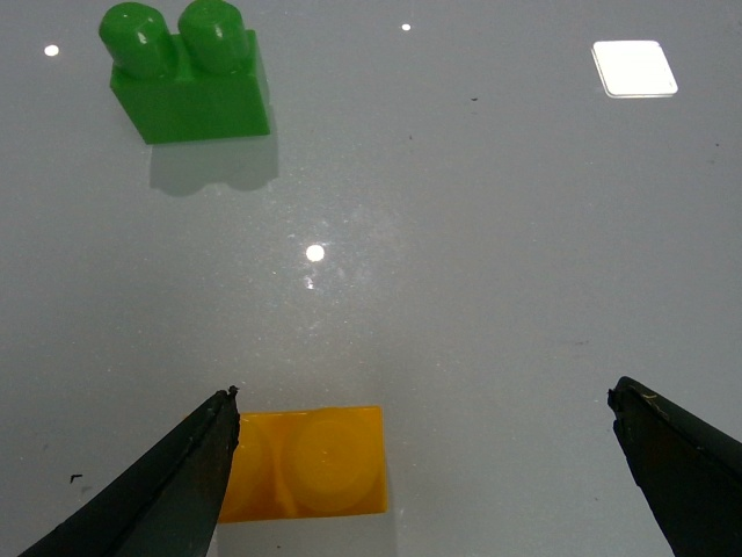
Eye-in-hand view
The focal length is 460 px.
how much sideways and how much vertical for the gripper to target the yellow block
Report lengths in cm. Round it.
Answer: Slide 2 cm left and 3 cm down.
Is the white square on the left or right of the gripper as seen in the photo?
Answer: That's right.
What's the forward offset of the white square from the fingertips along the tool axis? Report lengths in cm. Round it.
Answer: Something like 22 cm.
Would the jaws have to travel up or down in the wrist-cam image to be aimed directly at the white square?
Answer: Up.
